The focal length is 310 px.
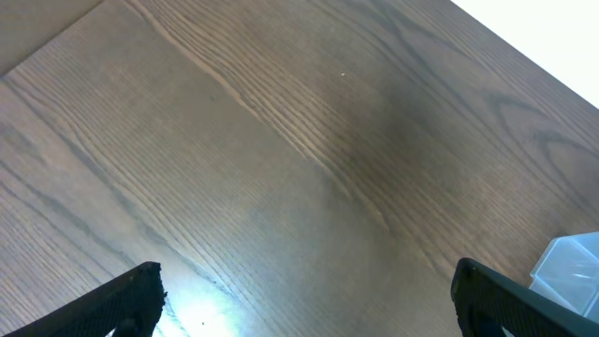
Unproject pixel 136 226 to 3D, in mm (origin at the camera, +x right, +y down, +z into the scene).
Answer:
(-200, 69, 367)

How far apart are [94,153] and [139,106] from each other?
8.3 cm

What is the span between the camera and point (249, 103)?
414 millimetres

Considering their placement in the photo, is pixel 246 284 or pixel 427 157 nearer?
pixel 246 284

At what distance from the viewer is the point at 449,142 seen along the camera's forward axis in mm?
419

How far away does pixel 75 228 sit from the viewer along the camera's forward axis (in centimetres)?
36.1

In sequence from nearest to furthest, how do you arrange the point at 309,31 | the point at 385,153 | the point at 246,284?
1. the point at 246,284
2. the point at 385,153
3. the point at 309,31

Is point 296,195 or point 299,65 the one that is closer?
point 296,195

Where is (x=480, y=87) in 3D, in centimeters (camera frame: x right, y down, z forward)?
(26.3, -12.0, 44.3)

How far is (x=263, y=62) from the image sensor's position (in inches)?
16.95

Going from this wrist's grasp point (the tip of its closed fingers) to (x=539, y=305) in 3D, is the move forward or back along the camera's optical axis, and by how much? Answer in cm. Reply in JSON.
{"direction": "back", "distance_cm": 3.1}

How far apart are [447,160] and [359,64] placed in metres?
0.18

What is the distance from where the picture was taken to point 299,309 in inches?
14.01

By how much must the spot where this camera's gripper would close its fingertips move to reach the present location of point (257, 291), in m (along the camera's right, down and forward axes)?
(-0.050, 0.111, 0.262)

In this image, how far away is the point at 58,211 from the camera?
36.5 centimetres

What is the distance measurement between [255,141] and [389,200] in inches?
7.51

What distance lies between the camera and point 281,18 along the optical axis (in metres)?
0.45

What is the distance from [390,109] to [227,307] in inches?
12.99

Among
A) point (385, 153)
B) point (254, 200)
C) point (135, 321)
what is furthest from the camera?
point (385, 153)

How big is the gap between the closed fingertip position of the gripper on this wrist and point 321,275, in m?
0.29

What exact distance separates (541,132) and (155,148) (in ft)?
1.75

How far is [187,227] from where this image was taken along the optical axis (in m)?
0.37

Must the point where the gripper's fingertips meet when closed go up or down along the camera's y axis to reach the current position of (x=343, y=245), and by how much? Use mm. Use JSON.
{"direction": "down", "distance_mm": 61}

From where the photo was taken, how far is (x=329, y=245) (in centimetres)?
37.6

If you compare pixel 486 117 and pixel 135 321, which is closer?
pixel 135 321

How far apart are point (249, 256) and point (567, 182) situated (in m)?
0.44

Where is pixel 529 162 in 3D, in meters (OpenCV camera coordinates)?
(0.318, -0.009, 0.419)
